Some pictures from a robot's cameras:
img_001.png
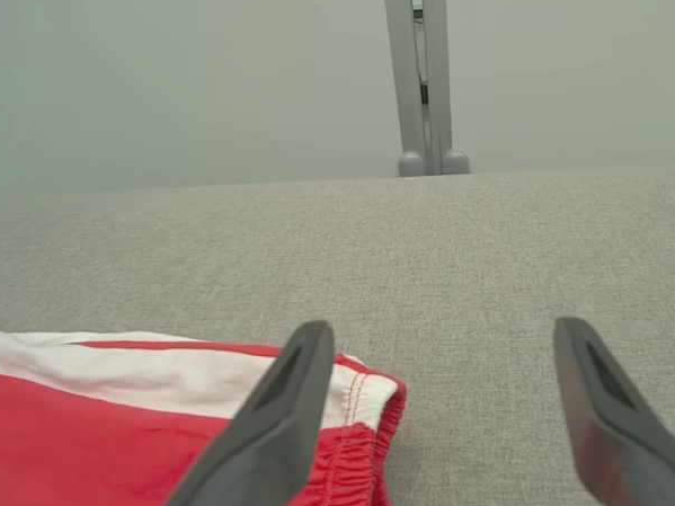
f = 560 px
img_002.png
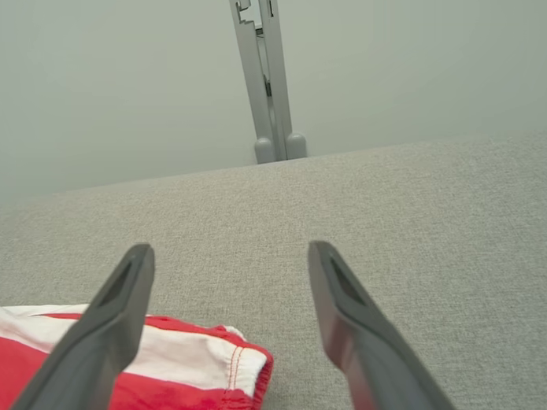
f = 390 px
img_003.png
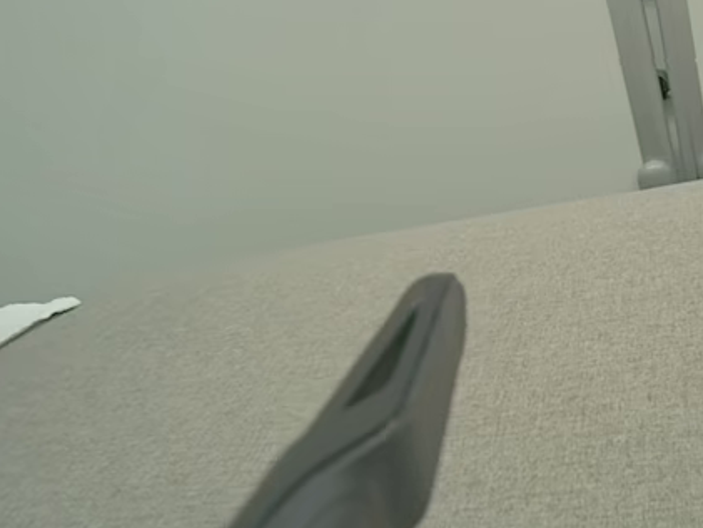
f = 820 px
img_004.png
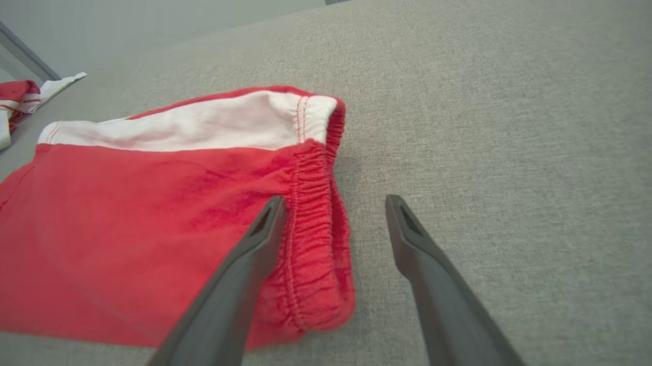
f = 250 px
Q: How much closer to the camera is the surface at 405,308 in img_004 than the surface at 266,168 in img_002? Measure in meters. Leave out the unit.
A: 0.387
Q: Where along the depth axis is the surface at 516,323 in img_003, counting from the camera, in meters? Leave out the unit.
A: 0.400
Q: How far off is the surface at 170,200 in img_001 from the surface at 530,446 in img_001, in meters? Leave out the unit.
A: 0.402
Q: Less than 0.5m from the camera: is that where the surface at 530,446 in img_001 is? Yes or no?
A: yes
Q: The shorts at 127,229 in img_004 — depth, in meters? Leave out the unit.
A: 0.139
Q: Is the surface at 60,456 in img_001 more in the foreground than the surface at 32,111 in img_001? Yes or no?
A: yes
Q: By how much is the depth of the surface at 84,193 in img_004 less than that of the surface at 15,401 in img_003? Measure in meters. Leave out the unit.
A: 0.372
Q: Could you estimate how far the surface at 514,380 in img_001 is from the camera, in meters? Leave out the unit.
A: 0.268
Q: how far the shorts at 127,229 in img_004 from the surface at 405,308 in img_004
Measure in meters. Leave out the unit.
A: 0.153
